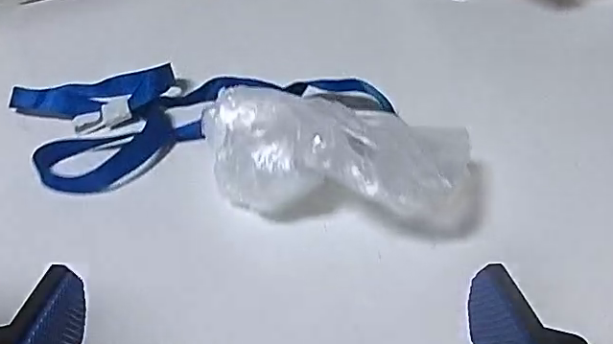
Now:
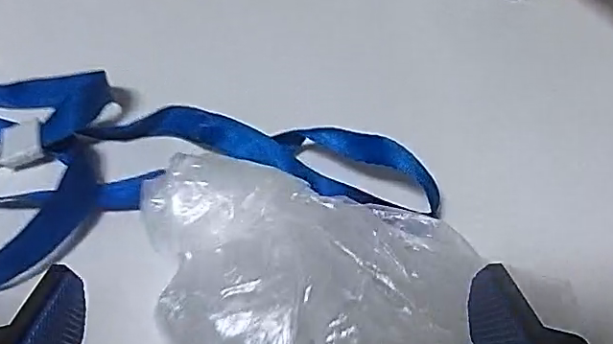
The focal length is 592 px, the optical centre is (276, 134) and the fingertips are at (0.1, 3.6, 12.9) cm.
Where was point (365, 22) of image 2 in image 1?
[348, 24]
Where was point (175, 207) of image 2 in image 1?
[222, 112]
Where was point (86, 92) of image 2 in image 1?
[157, 77]
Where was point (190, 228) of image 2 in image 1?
[232, 120]
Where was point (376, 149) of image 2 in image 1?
[352, 86]
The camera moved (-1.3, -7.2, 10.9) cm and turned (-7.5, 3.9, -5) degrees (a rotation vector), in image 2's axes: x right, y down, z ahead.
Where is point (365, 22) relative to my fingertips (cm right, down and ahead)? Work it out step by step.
Match in image 1: (348, 24)
Lens distortion: small
Without the rotation = (348, 24) rotated by (7.5, -3.9, 5) degrees = (322, -52)
Shift in y = -52 − 22 = -74 px
Pixels from centre = -52 − 134 = -186 px
Depth = (focal length × move down − pixels from centre × move ahead) / shift = (592 × (-7.2) − (-186) × 10.9) / (-74) = (-4262.4 − (-2027.4)) / (-74) = -2235 / (-74) = 30.2 cm
Right of the camera = (x − centre x) × depth / focal length = (365 − 276) × 30.2 / 592 = 4.5 cm
Down from the camera = (y − centre y) × depth / focal length = (22 − 134) × 30.2 / 592 = -5.7 cm
From the fingertips = (right, down, depth) − fingertips = (4.5, -5.7, 30.2) − (0.1, 3.6, 12.9) = (4.4, -9.3, 17.3) cm
If I closed now, would that point be between the fingertips? no
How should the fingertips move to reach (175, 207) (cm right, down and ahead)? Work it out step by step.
Match in image 1: (222, 112)
Lens distortion: small
Without the rotation = (222, 112) rotated by (7.5, -3.9, 5) degrees = (186, 27)
Shift in y = 27 − 207 = -180 px
Pixels from centre = 27 − 134 = -107 px
Depth = (focal length × move down − pixels from centre × move ahead) / shift = (592 × (-7.2) − (-107) × 10.9) / (-180) = (-4262.4 − (-1166.3)) / (-180) = -3096.1 / (-180) = 17.2 cm
Right of the camera = (x − centre x) × depth / focal length = (175 − 276) × 17.2 / 592 = -2.9 cm
Down from the camera = (y − centre y) × depth / focal length = (207 − 134) × 17.2 / 592 = 2.1 cm
From the fingertips = (right, down, depth) − fingertips = (-2.9, 2.1, 17.2) − (0.1, 3.6, 12.9) = (-3.0, -1.5, 4.3) cm
If I closed now, would that point be between the fingertips? no
